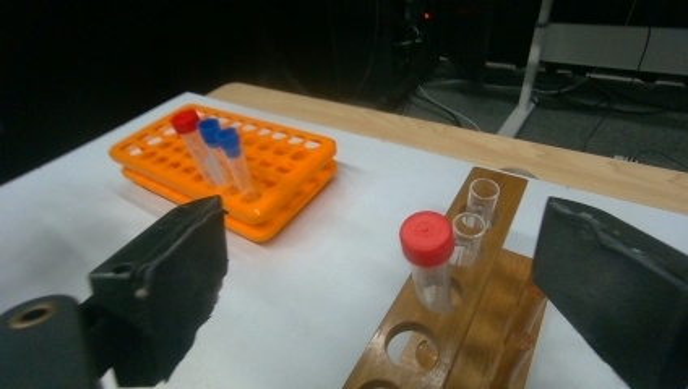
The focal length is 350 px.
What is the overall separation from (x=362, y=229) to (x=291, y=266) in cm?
7.3

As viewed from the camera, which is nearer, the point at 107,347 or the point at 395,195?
the point at 107,347

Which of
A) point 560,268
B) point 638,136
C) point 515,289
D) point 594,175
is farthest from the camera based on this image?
point 638,136

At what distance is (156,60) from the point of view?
1.190 m

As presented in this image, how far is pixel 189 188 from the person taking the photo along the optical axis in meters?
0.328

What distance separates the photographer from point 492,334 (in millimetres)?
220

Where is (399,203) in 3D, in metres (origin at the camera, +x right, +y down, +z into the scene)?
(0.056, 0.008, 0.344)

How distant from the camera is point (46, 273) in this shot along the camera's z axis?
32.7 cm

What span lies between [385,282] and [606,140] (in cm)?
151.8

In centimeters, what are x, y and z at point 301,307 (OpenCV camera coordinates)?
(-3.2, 8.6, 26.9)

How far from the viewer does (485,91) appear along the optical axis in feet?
5.947

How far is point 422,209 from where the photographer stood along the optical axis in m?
0.334

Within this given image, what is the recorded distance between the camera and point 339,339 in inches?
9.69

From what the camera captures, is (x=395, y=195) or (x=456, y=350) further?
(x=395, y=195)

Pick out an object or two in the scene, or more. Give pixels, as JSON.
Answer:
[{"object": "red-capped clear plastic tube", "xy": [427, 268]}, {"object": "long wooden rack", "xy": [477, 323]}]

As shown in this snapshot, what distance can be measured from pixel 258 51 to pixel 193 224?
164.8cm

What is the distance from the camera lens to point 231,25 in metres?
1.465

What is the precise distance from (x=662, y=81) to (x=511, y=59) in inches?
26.11
